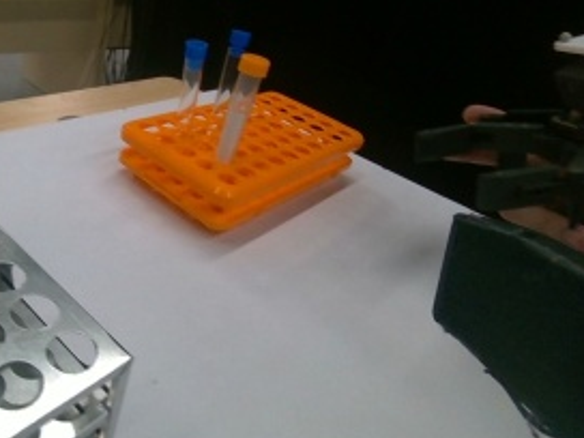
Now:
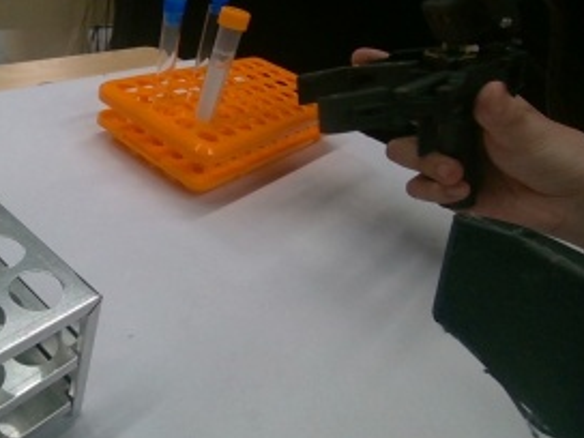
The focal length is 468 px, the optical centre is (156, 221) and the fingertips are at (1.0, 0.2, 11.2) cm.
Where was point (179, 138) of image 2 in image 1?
[199, 180]
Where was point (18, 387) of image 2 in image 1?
out of view
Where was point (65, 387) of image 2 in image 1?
[94, 437]
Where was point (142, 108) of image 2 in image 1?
[163, 149]
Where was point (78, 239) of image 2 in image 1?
[102, 281]
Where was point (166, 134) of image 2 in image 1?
[187, 175]
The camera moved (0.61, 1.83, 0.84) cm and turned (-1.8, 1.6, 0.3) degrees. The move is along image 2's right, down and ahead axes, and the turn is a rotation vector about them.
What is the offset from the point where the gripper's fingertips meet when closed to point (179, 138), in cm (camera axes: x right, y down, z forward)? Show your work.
In image 1: (199, 180)
Lens distortion: small
With the camera's turn undone = (199, 180) rotated by (1.8, -1.6, -0.3) degrees = (186, 165)
Disparity in y = 165 − 138 = 27 px
Pixels from centre = 165 − 221 = -56 px
Depth = (focal length × move down − pixels from centre × move ahead) ÷ disparity = (468 × 1.83 − (-56) × 0.84) ÷ 27 = (856.44 − (-47.04)) ÷ 27 = 903.48 ÷ 27 = 33.5 cm
Right of the camera = (x − centre x) × depth ÷ focal length = (179 − 156) × 33.5 ÷ 468 = 1.6 cm
Down from the camera = (y − centre y) × depth ÷ focal length = (138 − 221) × 33.5 ÷ 468 = -5.9 cm
From the fingertips = (right, down, depth) − fingertips = (1.6, -5.9, 33.5) − (1.0, 0.2, 11.2) = (0.6, -6.1, 22.3) cm
Would closing now pinch that exact spot? no
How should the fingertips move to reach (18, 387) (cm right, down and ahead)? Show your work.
In image 1: out of view, so can't triangulate
Depth by eye ≈ 16.3 cm
Right of the camera = (x − centre x) × depth ÷ focal length = (18 − 156) × 16.3 ÷ 468 = -4.8 cm
Down from the camera = (y − centre y) × depth ÷ focal length = (387 − 221) × 16.3 ÷ 468 = 5.8 cm
From the fingertips = (right, down, depth) − fingertips = (-4.8, 5.8, 16.3) − (1.0, 0.2, 11.2) = (-5.8, 5.6, 5.1) cm
Would closing now pinch that exact spot? no
